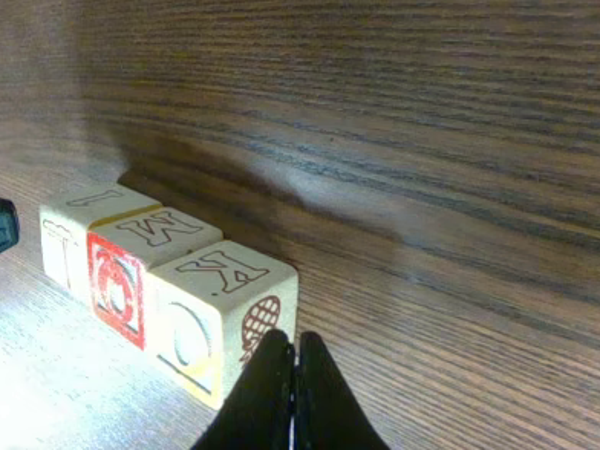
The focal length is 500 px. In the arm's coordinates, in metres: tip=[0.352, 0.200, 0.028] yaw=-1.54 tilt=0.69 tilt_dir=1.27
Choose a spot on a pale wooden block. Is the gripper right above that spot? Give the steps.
Pale wooden block: pixel (224, 290)
Spot straight below the gripper: (384, 286)
Error right in the picture ≈ -0.032 m
Error up in the picture ≈ -0.002 m
Picture right, in the arm's axes = (cos(yaw), sin(yaw)) = (cos(-1.54), sin(-1.54)) = (0.031, -1.000)
Picture up, in the arm's axes = (-sin(yaw), cos(yaw)) = (1.000, 0.031)
Move = error right × picture right + error up × picture up = -0.032 × (0.031, -1.000) + (-0.002) × (1.000, 0.031) = (-0.003, 0.032) m
Goal = tip + move = (0.352, 0.200) + (-0.003, 0.032) = (0.349, 0.232) m
Distance to move = √((-0.003)² + 0.032²) = 0.032 m
Lined up (within 0.02 m)? 0.032 ≥ 0.02, so no
